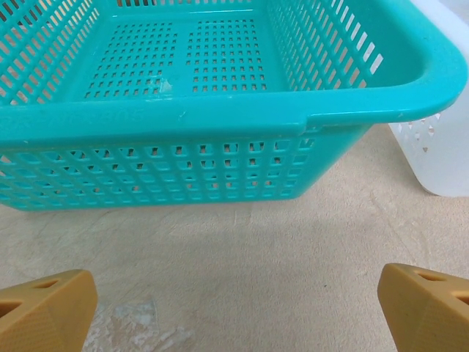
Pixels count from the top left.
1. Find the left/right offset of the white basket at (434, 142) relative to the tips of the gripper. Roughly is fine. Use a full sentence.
Taken left-right from the claw, the white basket at (434, 142) is located 0.11 m to the right.
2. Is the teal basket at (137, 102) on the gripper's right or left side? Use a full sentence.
For alignment with the teal basket at (137, 102), the direction of travel is left.
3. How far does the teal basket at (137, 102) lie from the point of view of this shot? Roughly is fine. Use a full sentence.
Looking through the camera, the teal basket at (137, 102) is about 0.09 m away.
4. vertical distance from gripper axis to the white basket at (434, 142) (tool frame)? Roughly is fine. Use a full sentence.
In the gripper's frame, the white basket at (434, 142) sits relative to its pointing line, up or down, at 0.02 m up.
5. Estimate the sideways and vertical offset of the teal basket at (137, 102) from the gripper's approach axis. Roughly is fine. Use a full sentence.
The in-plane displacement from the gripper axis to the teal basket at (137, 102) amounts to 0.03 m to the left and 0.05 m up.
